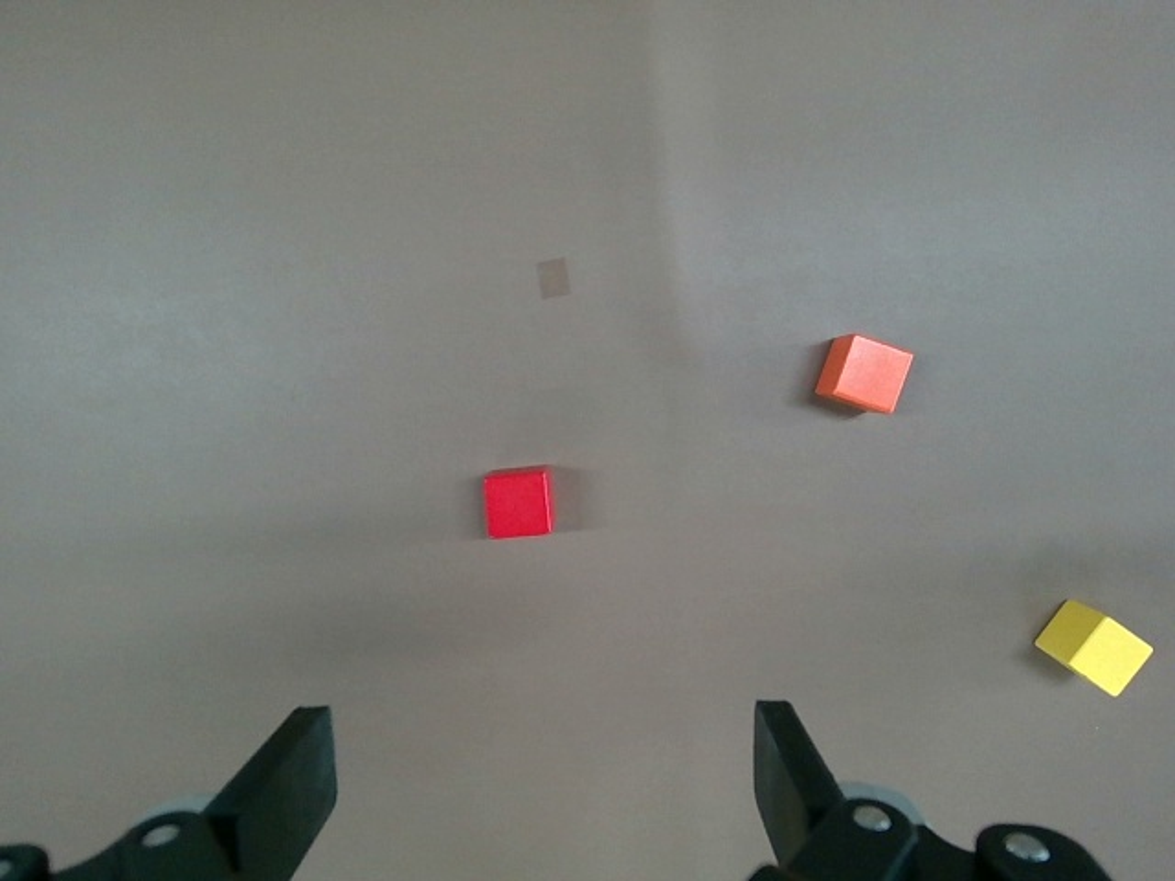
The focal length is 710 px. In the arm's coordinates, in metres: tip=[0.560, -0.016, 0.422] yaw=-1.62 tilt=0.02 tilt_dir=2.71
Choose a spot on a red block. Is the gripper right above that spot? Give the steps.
Red block: at (520, 500)
Spot straight below the gripper: (585, 470)
Offset right in the picture ≈ -0.048 m
Offset up in the picture ≈ -0.016 m
Picture right, in the arm's axes = (cos(yaw), sin(yaw)) = (cos(-1.62), sin(-1.62)) = (-0.049, -0.999)
Picture up, in the arm's axes = (-sin(yaw), cos(yaw)) = (0.999, -0.049)
Move = offset right · picture right + offset up · picture up = -0.048 · (-0.049, -0.999) + (-0.016) · (0.999, -0.049) = (-0.014, 0.049) m
New position = tip + move = (0.560, -0.016) + (-0.014, 0.049) = (0.546, 0.033) m
Length of the move = √((-0.014)² + 0.049²) = 0.051 m
Lined up (within 0.02 m)? 0.051 ≥ 0.02, so no
